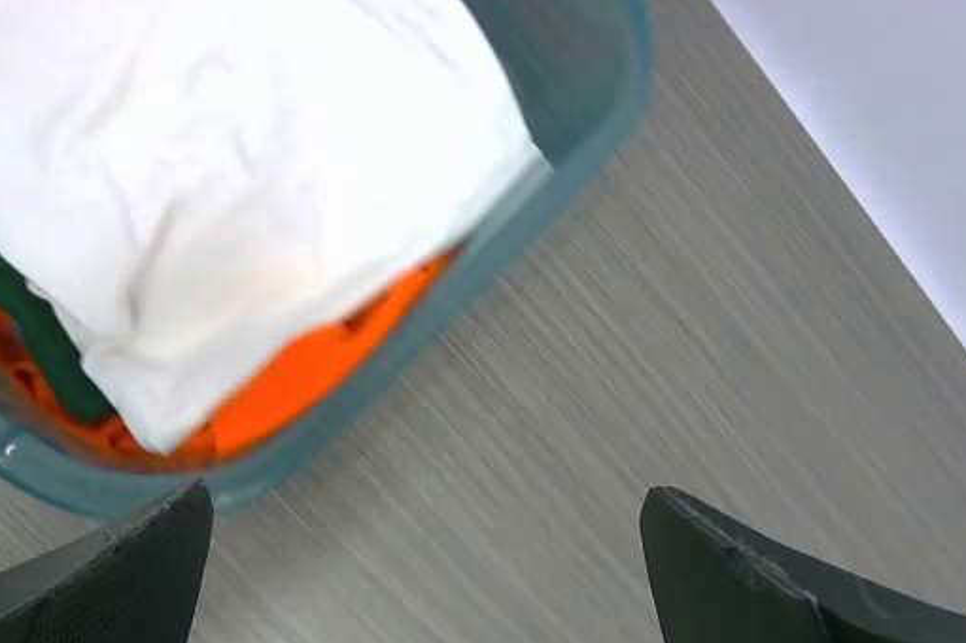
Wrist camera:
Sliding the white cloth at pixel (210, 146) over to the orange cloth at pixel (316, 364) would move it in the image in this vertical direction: down.
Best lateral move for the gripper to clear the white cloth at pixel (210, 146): right.
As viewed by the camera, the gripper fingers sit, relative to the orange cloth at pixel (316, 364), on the right.
